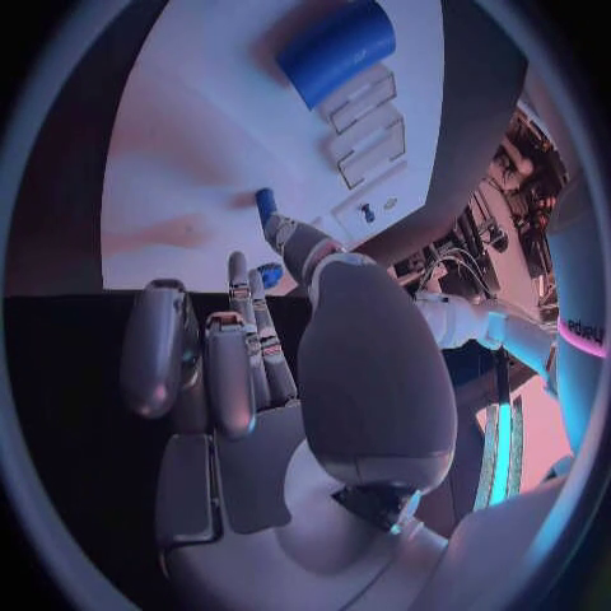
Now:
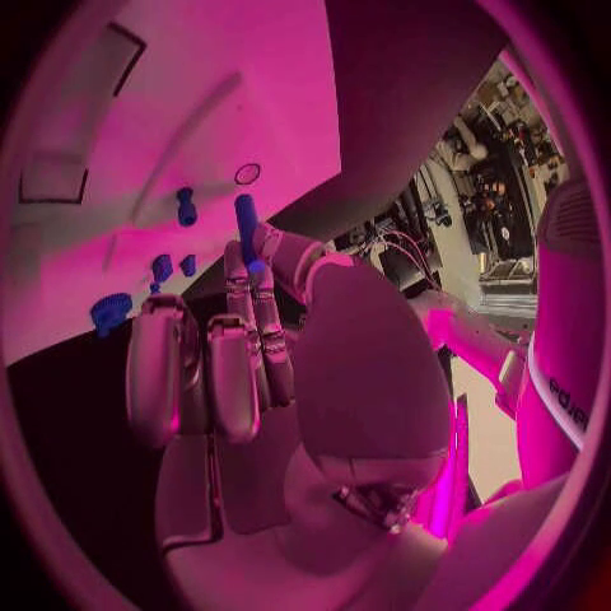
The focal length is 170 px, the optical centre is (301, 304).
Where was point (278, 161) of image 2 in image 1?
[401, 197]
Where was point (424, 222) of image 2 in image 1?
[480, 244]
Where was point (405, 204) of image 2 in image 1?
[463, 228]
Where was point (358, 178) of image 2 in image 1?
[432, 208]
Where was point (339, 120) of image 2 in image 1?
[430, 177]
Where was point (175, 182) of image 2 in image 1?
[366, 198]
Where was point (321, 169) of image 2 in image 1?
[416, 203]
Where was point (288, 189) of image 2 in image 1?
[398, 213]
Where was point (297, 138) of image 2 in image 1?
[412, 186]
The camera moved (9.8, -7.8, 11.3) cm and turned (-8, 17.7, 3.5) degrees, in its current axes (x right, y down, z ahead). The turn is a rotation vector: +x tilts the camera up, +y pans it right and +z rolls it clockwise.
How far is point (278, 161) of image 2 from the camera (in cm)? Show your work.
Match in image 1: (401, 197)
Lens distortion: too large to triangulate
Depth ≈ 12.6 cm
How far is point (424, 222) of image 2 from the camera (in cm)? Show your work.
Match in image 1: (480, 244)
Lens distortion: too large to triangulate
Depth ≈ 46.0 cm
